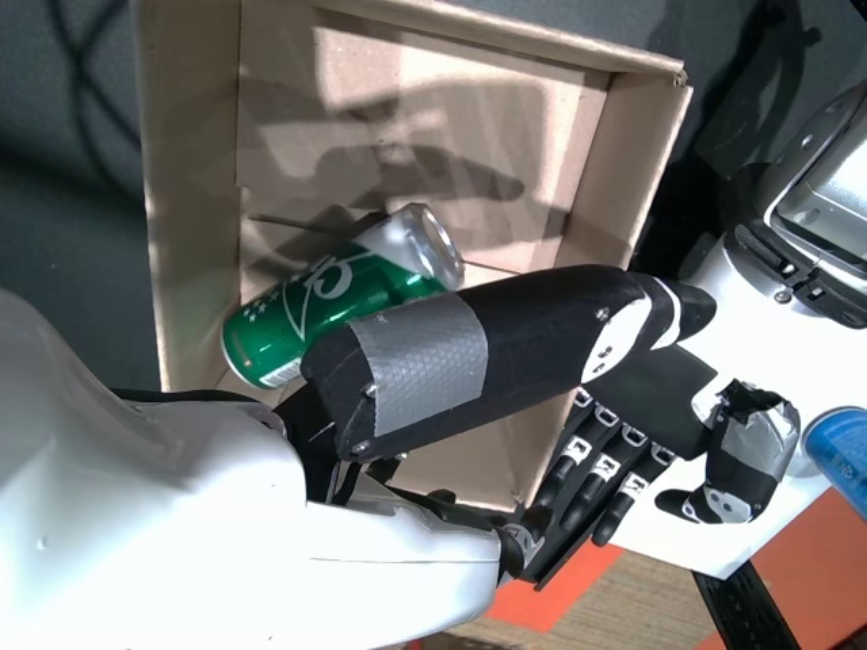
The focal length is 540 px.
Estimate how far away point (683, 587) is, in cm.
162.8
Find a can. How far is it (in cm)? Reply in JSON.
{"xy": [835, 440], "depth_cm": 34.5}
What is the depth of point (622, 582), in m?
1.61
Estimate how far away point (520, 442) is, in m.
0.29
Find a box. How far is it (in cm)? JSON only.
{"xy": [314, 114], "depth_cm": 26.8}
